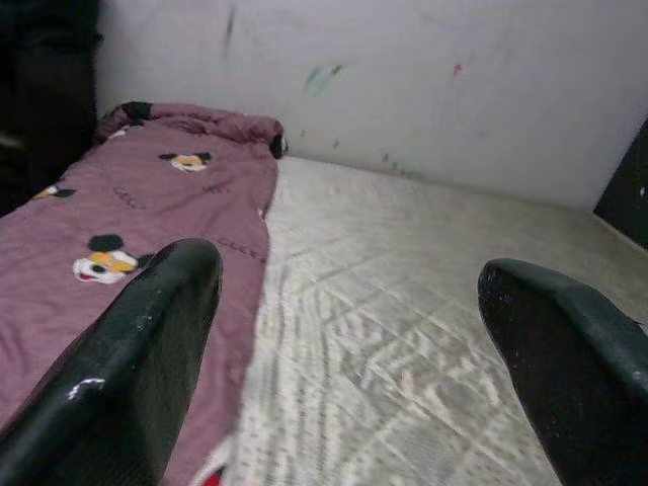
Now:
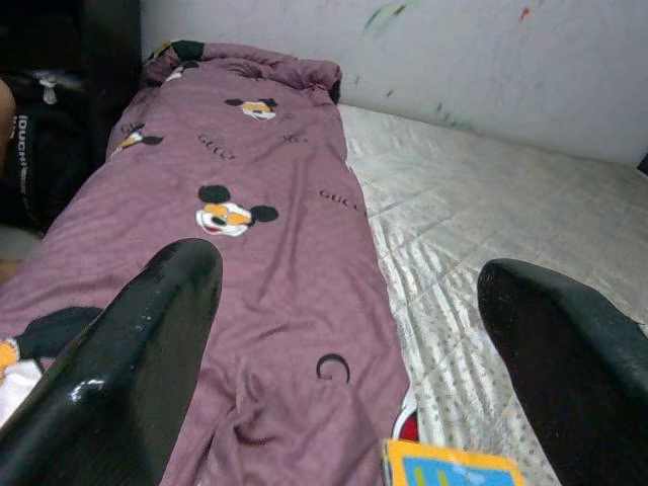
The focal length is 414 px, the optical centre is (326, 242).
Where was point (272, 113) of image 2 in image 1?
[203, 166]
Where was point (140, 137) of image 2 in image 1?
[55, 190]
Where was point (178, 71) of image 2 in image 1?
[123, 129]
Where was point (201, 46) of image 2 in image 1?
[149, 106]
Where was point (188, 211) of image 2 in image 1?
[69, 259]
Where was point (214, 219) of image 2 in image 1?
[94, 267]
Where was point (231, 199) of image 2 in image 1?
[121, 248]
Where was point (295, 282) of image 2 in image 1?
hidden
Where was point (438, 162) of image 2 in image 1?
[371, 210]
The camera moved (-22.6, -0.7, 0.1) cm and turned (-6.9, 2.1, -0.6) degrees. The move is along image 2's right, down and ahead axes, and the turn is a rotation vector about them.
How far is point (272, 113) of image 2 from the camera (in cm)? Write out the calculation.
Match in image 1: (203, 166)
Lens distortion: small
Without the rotation = (203, 166) rotated by (6.9, -2.1, 0.6) degrees = (183, 110)
Parallax in x = 183 - 272 = -89 px
Pixels from centre = 183 - 326 = -143 px
Depth = (focal length · move right - pixels from centre · move ahead) / parallax = (414 · (-22.6) - (-143) · 0.1) / (-89) = (-9356.4 - (-14.3)) / (-89) = -9342.1 / (-89) = 105.0 cm
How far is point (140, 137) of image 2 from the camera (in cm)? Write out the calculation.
Match in image 1: (55, 190)
Lens distortion: small
Without the rotation = (55, 190) rotated by (6.9, -2.1, 0.6) degrees = (27, 133)
Parallax in x = 27 - 140 = -113 px
Pixels from centre = 27 - 326 = -299 px
Depth = (focal length · move right - pixels from centre · move ahead) / parallax = (414 · (-22.6) - (-299) · 0.1) / (-113) = (-9356.4 - (-29.9)) / (-113) = -9326.5 / (-113) = 82.5 cm
